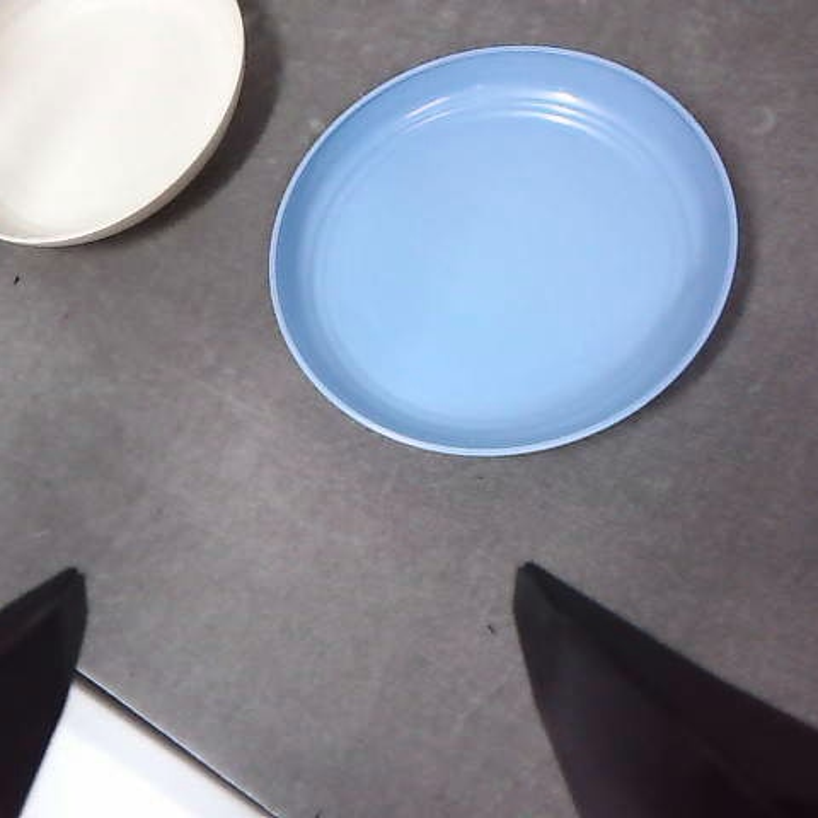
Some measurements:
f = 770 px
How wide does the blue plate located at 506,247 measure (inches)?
Approx. 7.9 inches
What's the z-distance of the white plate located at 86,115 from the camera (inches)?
Approx. 17.8 inches
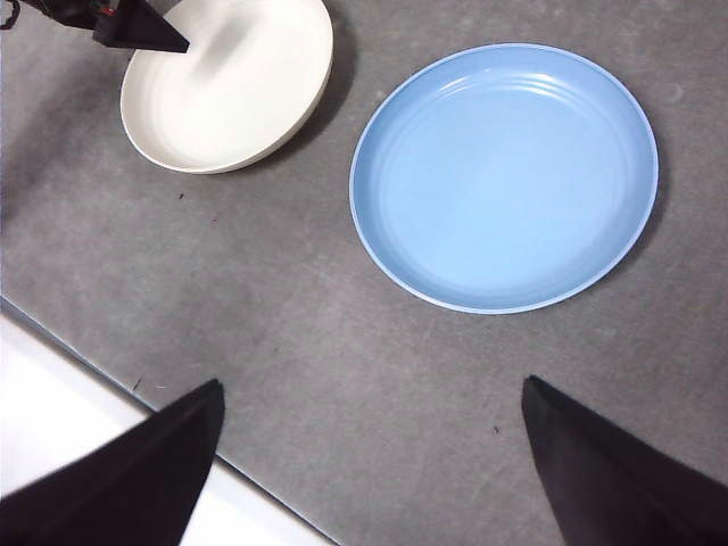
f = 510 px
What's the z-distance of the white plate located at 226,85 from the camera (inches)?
Approx. 17.9 inches
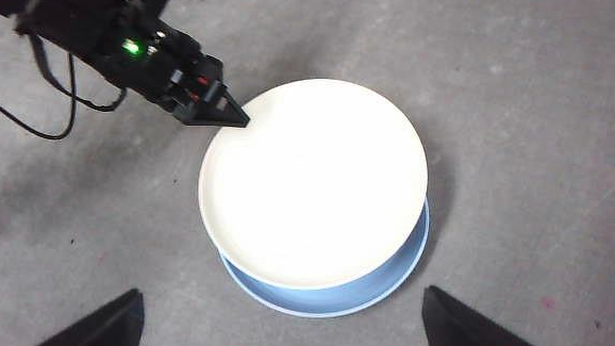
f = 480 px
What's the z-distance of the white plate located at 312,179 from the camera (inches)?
Approx. 17.5 inches
